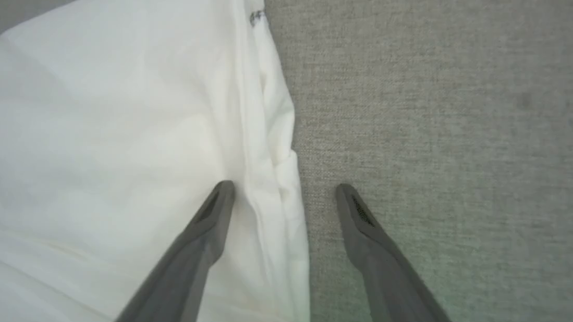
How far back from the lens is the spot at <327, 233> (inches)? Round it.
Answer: 4 inches.
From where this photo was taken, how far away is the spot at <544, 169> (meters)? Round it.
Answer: 0.09 meters.
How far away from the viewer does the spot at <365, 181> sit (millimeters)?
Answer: 107 millimeters.
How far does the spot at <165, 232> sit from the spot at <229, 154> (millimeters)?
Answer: 49 millimeters.
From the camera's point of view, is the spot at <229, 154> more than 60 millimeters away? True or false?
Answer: True.
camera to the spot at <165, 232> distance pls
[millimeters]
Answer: 120 millimeters.
